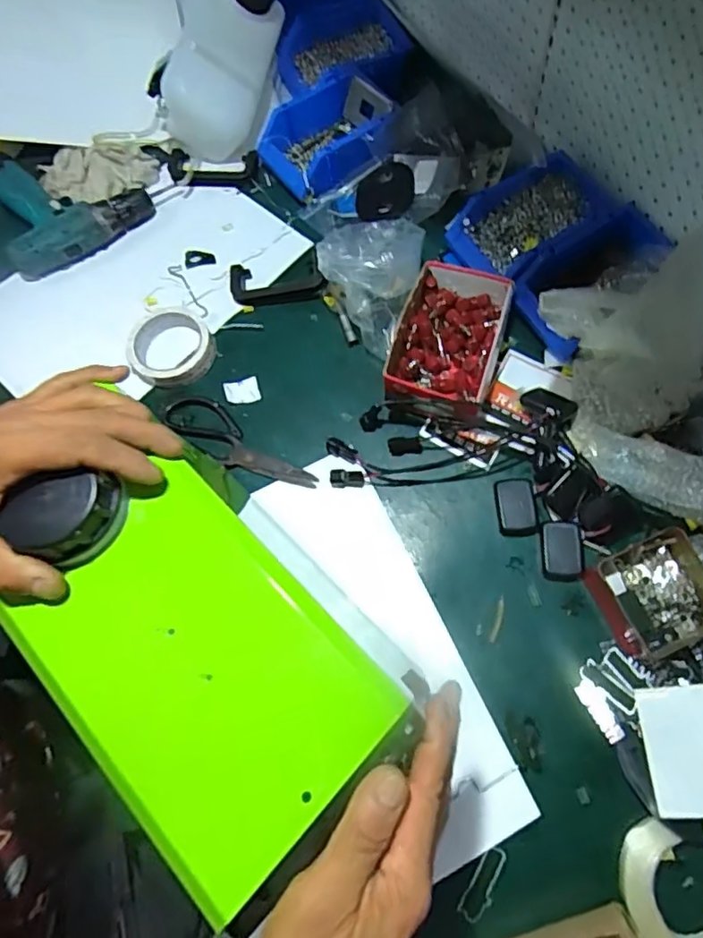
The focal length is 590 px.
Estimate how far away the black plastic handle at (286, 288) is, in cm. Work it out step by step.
Edge pixels: (229, 286), (327, 285)
Actual span ~ 12.7 cm
Span in pixels = sqrt((327 - 229)**2 + (286 - 285)**2) = 98 px
Depth = focal length * actual span / span in pixels = 590 * 12.7 / 98 = 76.5 cm
